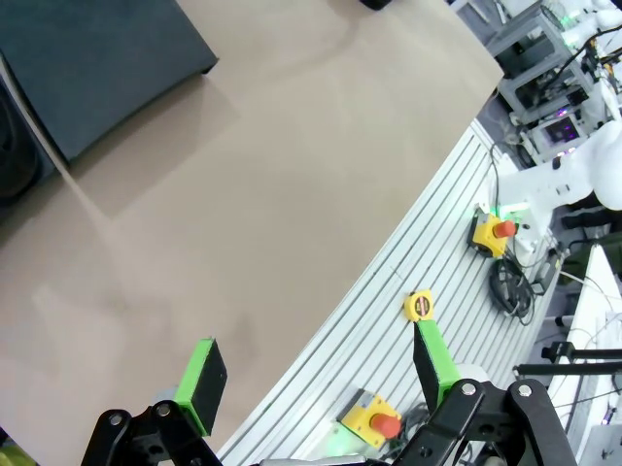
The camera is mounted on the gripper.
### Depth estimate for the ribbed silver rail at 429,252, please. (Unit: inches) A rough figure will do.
28

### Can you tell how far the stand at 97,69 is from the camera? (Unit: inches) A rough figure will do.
12

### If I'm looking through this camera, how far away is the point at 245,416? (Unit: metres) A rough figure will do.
0.38

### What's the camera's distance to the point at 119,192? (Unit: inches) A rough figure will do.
14

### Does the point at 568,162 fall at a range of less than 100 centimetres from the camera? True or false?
true

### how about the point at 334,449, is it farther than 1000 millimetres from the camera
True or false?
false

